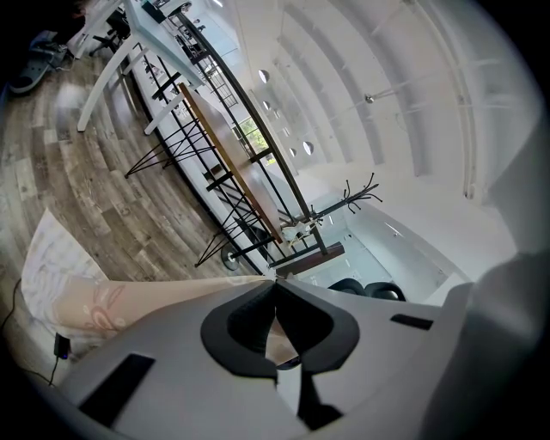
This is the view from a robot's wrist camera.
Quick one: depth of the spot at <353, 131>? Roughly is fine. 344 centimetres.
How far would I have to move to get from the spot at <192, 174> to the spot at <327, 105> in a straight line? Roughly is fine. 513 centimetres.
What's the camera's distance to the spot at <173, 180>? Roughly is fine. 107 centimetres.
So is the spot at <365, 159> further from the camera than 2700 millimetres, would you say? Yes.
